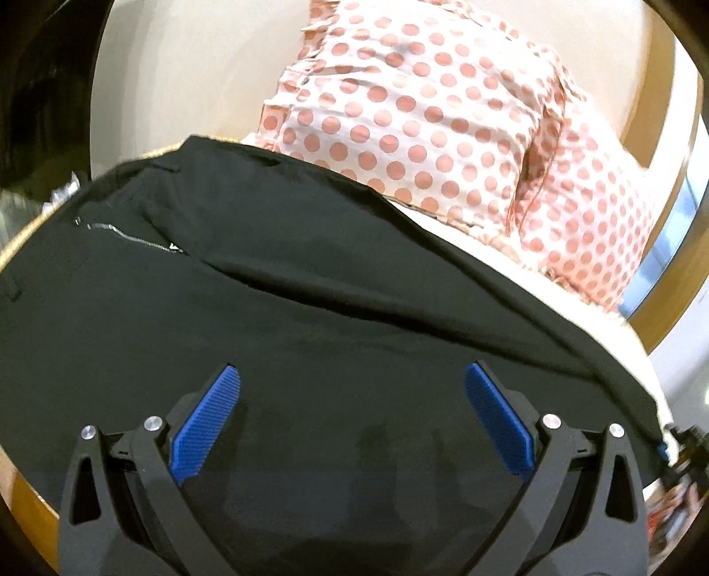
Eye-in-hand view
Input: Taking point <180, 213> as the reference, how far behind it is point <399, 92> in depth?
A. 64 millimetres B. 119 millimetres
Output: B
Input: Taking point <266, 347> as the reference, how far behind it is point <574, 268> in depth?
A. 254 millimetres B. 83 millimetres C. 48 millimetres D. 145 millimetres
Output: A
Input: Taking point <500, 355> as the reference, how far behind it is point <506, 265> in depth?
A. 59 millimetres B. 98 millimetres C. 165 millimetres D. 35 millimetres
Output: C
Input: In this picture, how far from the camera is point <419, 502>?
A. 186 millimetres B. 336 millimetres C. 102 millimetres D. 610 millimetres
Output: C
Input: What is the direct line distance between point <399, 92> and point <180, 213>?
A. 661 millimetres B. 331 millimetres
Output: B
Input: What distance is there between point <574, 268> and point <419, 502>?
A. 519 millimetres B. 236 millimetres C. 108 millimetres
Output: A
